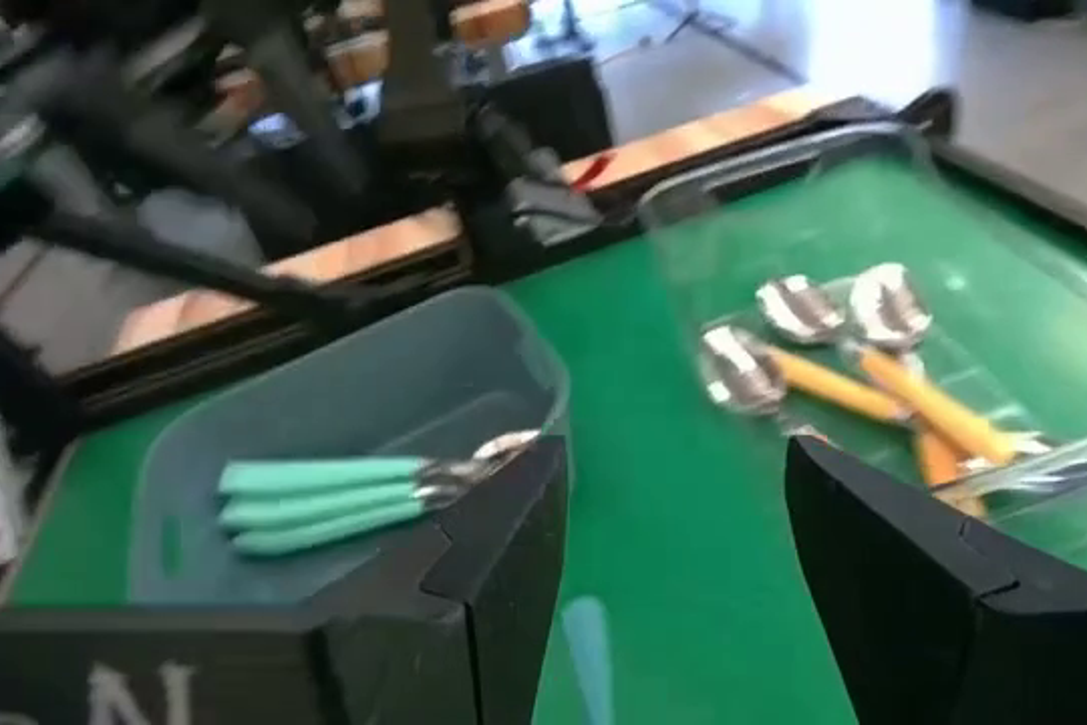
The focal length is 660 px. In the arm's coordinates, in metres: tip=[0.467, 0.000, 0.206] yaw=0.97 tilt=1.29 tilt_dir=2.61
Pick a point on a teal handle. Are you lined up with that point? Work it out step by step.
Teal handle: pixel (584, 645)
Where the gripper would land if lowered straight down: below the image
Offset right in the image ≈ -0.075 m
Offset up in the image ≈ 0.081 m
Image right, in the arm's axes = (cos(yaw), sin(yaw)) = (cos(0.97), sin(0.97)) = (0.565, 0.825)
Image up, in the arm's axes = (-sin(yaw), cos(yaw)) = (-0.825, 0.565)
Move = offset right * image right + offset up * image up = -0.075 * (0.565, 0.825) + 0.081 * (-0.825, 0.565) = (-0.109, -0.016) m
New position = tip + move = (0.467, 0.000) + (-0.109, -0.016) = (0.358, -0.016) m
Length of the move = sqrt((-0.109)^2 + (-0.016)^2) = 0.110 m
Lined up (within 0.02 m)? 0.110 >= 0.02, so no
